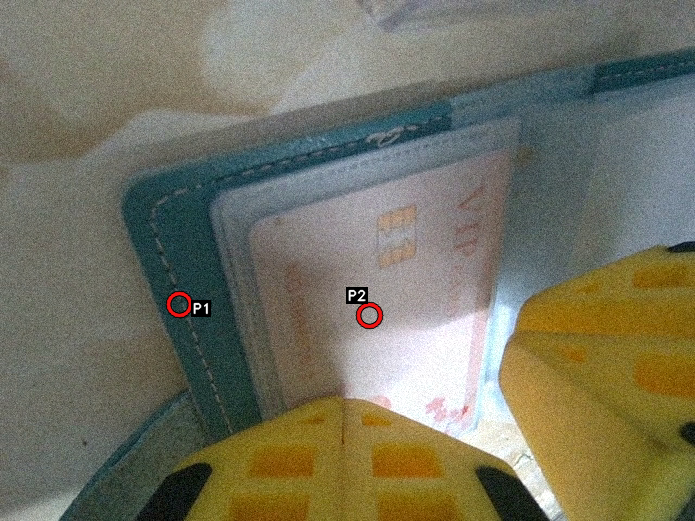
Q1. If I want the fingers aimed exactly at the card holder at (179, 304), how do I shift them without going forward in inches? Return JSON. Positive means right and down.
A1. {"right_in": -1.0, "down_in": -1.5}

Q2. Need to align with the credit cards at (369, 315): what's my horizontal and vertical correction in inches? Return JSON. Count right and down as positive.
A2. {"right_in": 0.2, "down_in": -1.0}

